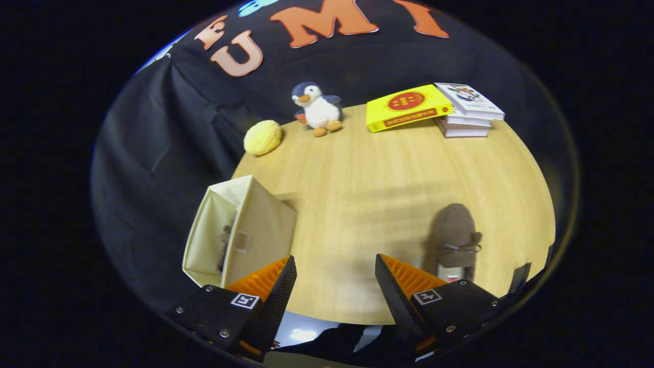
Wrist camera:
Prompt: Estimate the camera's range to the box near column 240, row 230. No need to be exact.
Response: From the look of it, the box near column 240, row 230 is 23 centimetres from the camera.

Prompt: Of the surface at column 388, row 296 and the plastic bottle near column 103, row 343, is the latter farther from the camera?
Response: There isn't a plastic bottle in this view.

